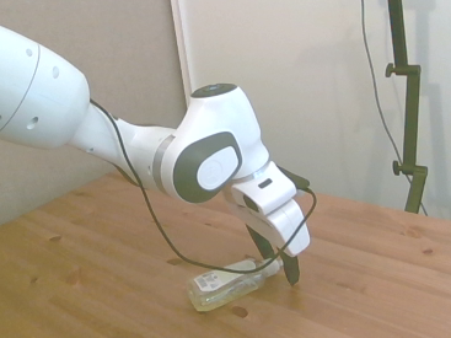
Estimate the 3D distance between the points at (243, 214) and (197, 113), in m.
0.226
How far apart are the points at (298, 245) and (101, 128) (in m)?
0.318
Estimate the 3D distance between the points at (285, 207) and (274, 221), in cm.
2.7
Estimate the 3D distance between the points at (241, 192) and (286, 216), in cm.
7.2
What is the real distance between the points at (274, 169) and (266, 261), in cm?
21.2
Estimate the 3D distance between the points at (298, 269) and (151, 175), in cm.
28.9
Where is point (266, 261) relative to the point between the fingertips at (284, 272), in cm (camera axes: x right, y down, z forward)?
-2.8, -1.1, 2.4
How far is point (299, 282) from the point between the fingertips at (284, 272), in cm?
4.3
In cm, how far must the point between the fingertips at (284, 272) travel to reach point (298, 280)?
4.5
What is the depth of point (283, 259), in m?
0.748
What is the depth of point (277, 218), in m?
0.669
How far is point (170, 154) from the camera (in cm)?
62.8
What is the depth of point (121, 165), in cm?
69.6
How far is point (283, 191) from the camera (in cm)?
67.4
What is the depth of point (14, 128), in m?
0.482
